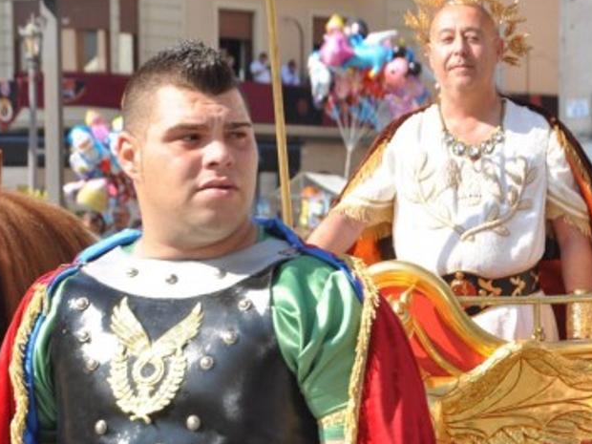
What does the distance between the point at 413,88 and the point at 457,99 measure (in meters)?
23.1

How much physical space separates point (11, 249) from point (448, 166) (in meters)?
2.56

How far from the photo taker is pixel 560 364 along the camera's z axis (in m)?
8.42

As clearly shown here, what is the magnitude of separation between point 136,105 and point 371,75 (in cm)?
2719

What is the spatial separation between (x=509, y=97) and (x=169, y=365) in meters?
4.53

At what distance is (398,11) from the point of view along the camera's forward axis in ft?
186

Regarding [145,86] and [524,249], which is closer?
[145,86]

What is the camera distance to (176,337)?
17.4ft

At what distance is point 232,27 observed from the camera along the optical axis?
54.0m

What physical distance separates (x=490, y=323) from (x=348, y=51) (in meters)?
23.3

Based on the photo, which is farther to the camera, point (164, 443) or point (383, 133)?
point (383, 133)

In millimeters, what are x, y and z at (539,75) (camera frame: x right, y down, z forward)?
(4879, -2922, 62098)

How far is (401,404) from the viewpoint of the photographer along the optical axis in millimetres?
5257

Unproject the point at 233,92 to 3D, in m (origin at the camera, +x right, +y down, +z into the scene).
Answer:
(-0.11, -0.23, 5.41)

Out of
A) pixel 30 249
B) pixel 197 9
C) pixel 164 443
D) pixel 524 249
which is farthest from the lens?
pixel 197 9

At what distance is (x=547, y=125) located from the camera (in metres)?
9.49

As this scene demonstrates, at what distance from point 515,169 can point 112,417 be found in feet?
13.6

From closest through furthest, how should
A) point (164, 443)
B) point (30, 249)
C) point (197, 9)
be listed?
point (164, 443), point (30, 249), point (197, 9)

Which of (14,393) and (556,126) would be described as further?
(556,126)

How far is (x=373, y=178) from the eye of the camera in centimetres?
957

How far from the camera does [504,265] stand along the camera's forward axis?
9.24m

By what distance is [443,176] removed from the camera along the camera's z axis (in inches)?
366

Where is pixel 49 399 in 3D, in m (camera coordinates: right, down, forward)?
(-0.44, 0.32, 5.56)
